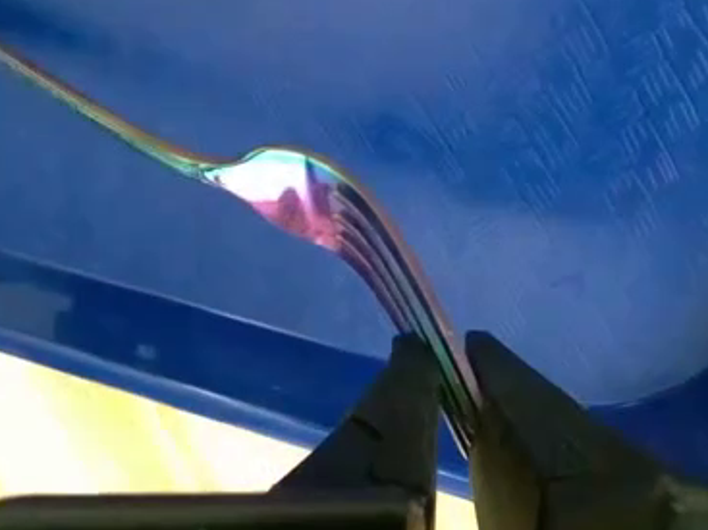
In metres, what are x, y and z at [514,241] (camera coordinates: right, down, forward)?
(0.039, -0.006, 0.149)

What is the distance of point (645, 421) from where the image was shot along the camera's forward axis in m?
0.152

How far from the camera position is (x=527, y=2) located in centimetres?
12.9

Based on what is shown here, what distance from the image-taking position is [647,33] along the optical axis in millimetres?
124

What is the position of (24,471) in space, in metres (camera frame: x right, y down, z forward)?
(-0.120, 0.075, 0.234)

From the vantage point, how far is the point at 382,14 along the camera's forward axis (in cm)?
13.9

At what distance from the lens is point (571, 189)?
140 mm

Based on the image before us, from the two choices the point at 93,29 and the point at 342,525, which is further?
the point at 93,29

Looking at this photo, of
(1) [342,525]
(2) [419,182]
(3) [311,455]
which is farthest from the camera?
(2) [419,182]

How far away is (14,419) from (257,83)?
15.4cm

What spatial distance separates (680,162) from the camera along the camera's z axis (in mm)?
132

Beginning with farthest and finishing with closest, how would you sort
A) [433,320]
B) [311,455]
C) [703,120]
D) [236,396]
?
[236,396], [703,120], [433,320], [311,455]

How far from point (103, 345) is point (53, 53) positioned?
0.080 meters

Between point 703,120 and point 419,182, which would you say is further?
point 419,182

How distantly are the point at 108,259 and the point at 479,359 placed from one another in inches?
5.15

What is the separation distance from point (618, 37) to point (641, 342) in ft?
0.235

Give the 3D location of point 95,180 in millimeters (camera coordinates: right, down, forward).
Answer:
(-71, -24, 176)

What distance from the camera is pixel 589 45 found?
5.06 inches

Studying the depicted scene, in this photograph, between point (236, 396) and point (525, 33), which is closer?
point (525, 33)

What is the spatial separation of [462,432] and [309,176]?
0.056 m

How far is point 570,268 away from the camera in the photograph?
14.7 cm

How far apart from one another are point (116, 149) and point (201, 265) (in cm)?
3.8

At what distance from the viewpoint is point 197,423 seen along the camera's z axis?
0.201m
